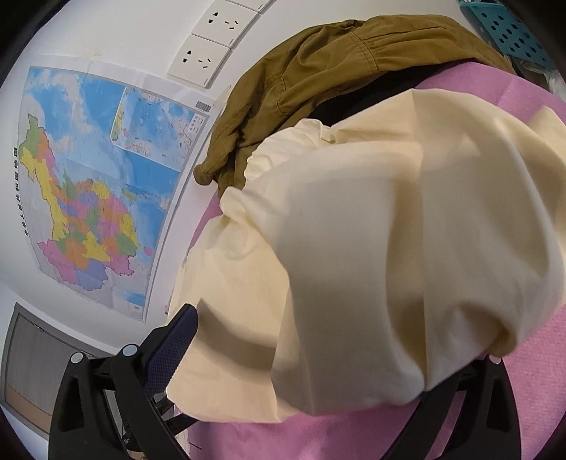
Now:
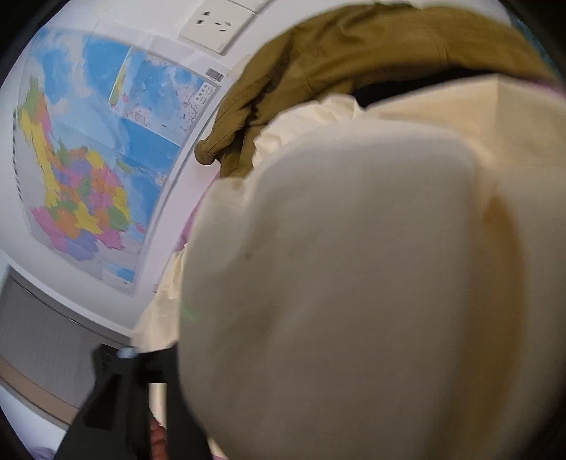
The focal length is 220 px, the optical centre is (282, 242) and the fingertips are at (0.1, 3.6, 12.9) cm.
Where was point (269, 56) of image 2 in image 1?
[247, 87]
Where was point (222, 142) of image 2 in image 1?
[218, 163]
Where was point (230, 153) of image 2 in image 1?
[226, 172]
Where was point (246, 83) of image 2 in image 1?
[232, 112]
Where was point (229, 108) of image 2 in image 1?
[220, 135]
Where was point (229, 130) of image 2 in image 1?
[223, 152]
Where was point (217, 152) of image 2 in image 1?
[214, 172]
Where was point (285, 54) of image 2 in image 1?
[261, 83]
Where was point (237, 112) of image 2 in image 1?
[228, 137]
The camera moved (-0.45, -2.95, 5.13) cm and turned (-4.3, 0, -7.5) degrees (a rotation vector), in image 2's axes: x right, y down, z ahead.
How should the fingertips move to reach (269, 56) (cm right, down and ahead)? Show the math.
In image 1: (247, 87)
Lens distortion: too large to triangulate
Depth by eye ≈ 18.8 cm
Right of the camera ≈ -1.6 cm
Down from the camera ≈ -21.6 cm
From the fingertips = (right, down, depth) - fingertips = (-1.6, -21.6, 18.8) - (0.1, 3.6, 12.9) = (-1.7, -25.2, 5.9) cm
If I closed now, would that point be between the fingertips? no
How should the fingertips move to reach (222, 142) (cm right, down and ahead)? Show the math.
In image 1: (218, 163)
Lens distortion: too large to triangulate
Depth by eye ≈ 25.3 cm
Right of the camera ≈ -7.8 cm
Down from the camera ≈ -12.8 cm
From the fingertips = (right, down, depth) - fingertips = (-7.8, -12.8, 25.3) - (0.1, 3.6, 12.9) = (-7.9, -16.4, 12.4) cm
If I closed now, would that point be between the fingertips? no
